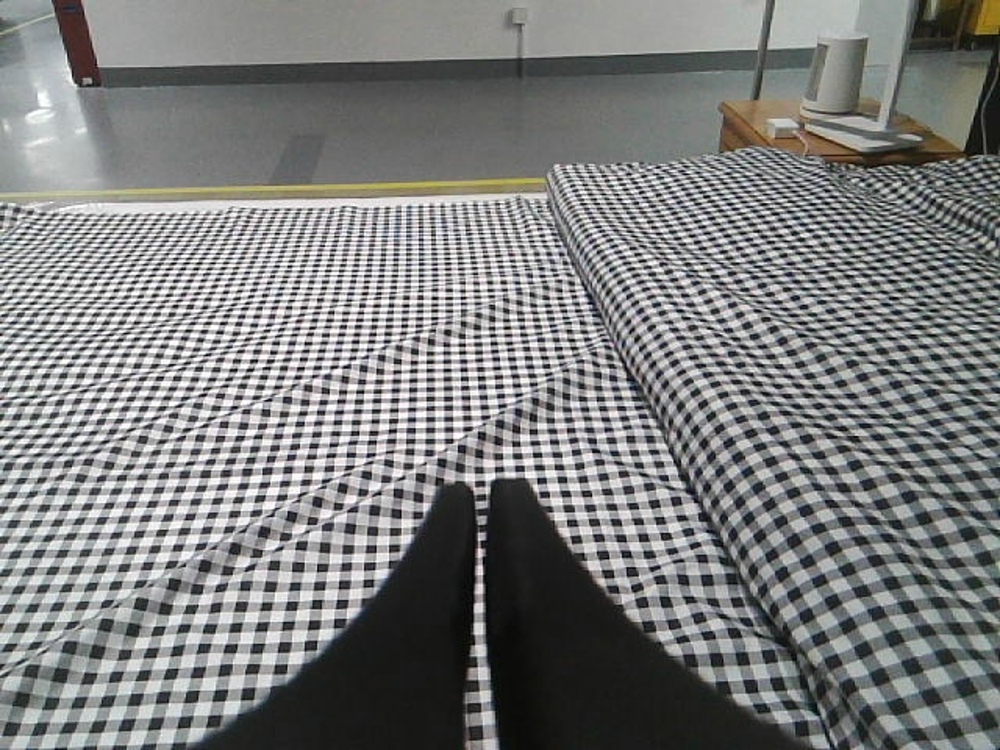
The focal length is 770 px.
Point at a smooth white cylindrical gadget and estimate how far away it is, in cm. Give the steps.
Location: (838, 58)
Opposite edges: (811, 68), (861, 77)
Size in pixels = sqrt((861 - 811)^2 + (77 - 68)^2) = 51 px
Physical size ≈ 11.5 cm
Distance = focal length * physical size / size in pixels = 770 * 11.5 / 51 = 173.6 cm
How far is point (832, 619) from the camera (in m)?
0.54
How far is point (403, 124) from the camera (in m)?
3.80
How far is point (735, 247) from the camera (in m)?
1.07
